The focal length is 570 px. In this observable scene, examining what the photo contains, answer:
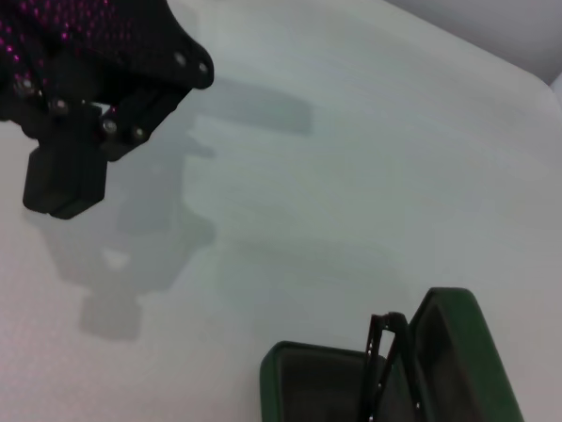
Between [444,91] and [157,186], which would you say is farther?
[444,91]

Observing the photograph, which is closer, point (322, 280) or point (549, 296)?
point (322, 280)

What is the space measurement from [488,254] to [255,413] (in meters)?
0.229

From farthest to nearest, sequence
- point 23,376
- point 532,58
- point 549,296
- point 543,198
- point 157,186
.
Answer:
point 532,58 > point 543,198 > point 549,296 > point 157,186 > point 23,376

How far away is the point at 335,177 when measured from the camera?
1.289ft

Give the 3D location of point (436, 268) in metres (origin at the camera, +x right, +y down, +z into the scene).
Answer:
(0.102, 0.038, 0.374)

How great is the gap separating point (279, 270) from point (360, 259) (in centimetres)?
6.1

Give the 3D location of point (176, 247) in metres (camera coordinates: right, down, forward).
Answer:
(-0.054, 0.019, 0.293)

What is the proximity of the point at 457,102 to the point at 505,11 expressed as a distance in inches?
5.50

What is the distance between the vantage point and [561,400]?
0.338 meters

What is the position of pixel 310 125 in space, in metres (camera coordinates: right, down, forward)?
(0.022, -0.063, 0.420)

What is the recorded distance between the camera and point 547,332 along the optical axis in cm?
37.6

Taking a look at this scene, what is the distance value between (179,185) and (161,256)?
0.171 feet

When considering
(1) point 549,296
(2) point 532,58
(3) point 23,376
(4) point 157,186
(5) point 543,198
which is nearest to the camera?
(3) point 23,376

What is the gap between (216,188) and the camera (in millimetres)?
334

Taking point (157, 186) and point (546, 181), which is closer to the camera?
point (157, 186)

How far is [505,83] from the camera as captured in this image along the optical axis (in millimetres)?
647

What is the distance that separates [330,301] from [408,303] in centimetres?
5.5

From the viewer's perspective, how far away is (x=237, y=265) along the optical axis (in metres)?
0.304

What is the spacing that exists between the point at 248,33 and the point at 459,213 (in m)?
0.220

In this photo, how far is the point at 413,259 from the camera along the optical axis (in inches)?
14.63

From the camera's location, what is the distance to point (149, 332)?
257 millimetres

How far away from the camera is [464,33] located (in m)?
0.637
